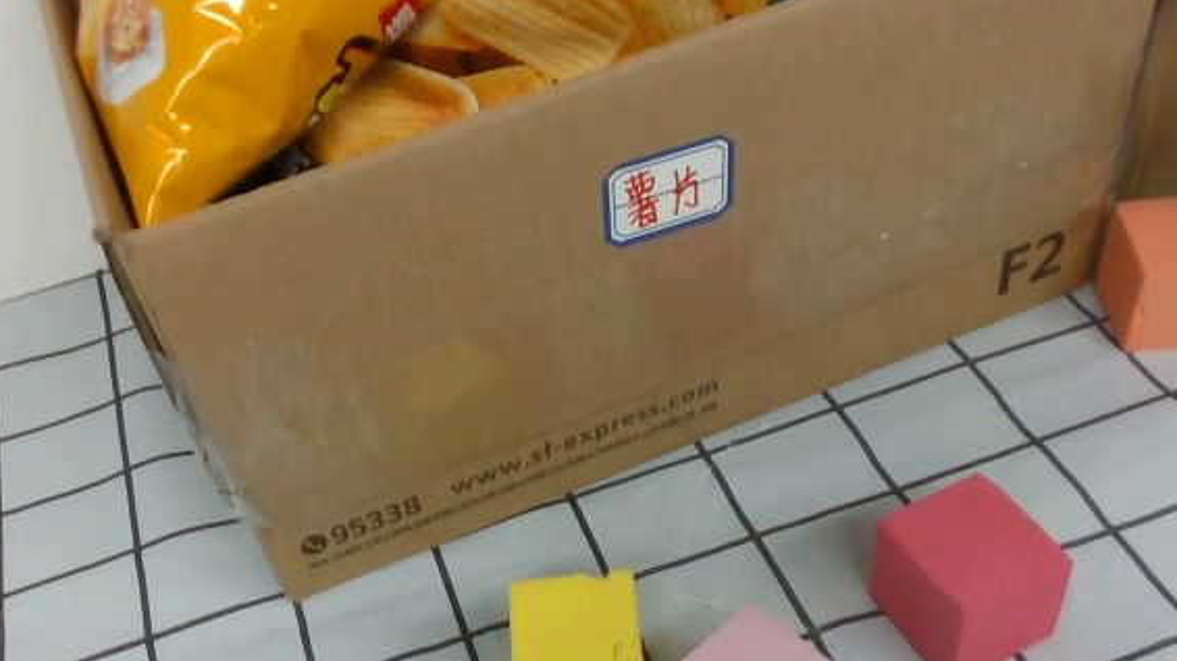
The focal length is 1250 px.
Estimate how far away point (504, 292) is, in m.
0.349
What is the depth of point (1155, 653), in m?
0.360
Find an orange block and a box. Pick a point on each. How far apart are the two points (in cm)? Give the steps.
Orange block: at (1138, 269), depth: about 41.6 cm
Box: at (421, 337), depth: about 35.0 cm
Offset across the image: about 23.3 cm
Depth offset = 41.6 - 35.0 = 6.6 cm
Total distance = sqrt(offset across the image^2 + depth offset^2) = sqrt(23.3^2 + 6.6^2) = 24.2 cm
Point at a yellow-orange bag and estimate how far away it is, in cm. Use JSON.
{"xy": [213, 61], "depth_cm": 32.8}
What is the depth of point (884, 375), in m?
0.447
